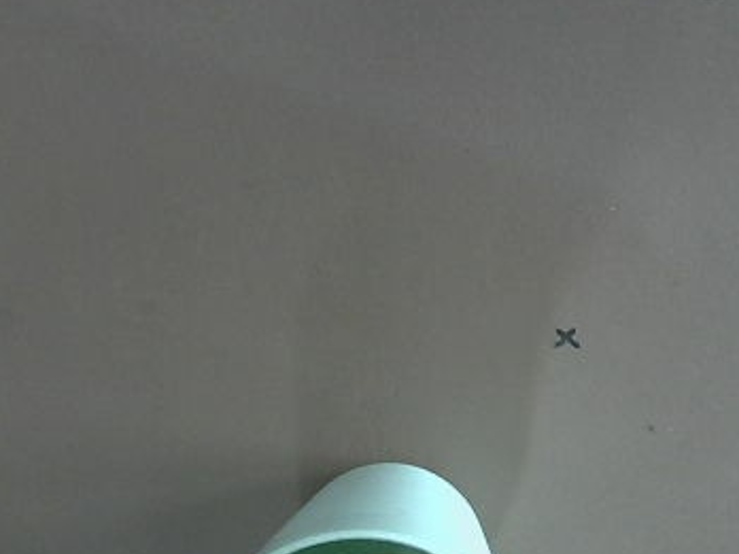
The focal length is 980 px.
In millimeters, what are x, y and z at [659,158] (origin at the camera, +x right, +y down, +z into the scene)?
(84, -35, 280)

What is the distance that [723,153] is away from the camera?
0.28 metres

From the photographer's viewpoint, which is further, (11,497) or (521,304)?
(11,497)

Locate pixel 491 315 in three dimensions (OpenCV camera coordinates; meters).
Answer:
(0.036, 0.011, 0.290)

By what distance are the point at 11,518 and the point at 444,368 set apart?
143 millimetres

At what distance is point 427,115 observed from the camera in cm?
28.5

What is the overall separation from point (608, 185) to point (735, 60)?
0.05 m

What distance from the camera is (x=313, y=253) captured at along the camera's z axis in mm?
294

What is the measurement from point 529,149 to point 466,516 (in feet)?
0.35

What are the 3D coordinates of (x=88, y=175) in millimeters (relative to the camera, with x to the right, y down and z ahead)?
(-82, -30, 298)

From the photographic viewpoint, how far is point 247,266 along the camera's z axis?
0.972 feet

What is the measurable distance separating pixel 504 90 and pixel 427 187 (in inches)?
1.40

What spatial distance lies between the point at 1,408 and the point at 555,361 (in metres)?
0.17

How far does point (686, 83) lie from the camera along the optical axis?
277 millimetres

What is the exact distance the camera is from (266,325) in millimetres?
298

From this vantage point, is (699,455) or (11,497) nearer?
(699,455)

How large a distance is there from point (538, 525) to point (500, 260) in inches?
3.26

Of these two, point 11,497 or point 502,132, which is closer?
point 502,132

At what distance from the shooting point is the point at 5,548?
1.031 feet

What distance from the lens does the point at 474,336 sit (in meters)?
0.29

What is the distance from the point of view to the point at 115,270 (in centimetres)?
30.1
